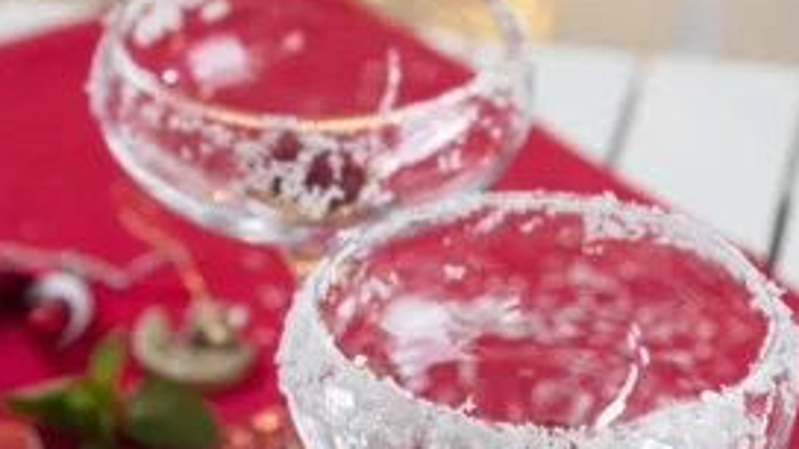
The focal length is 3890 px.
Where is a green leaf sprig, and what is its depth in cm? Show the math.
Position in the image: (118, 409)
Edge pixels: (7, 394), (218, 426)
Apparent span = √((218 - 7)² + (426 - 394)²) = 213 px
Actual span ≈ 4.9 cm
Distance from the camera = focal length × actual span / apparent span = 3890 × 4.9 / 213 = 89.5 cm
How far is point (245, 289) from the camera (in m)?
0.97
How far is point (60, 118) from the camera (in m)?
1.05
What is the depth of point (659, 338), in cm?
81.1
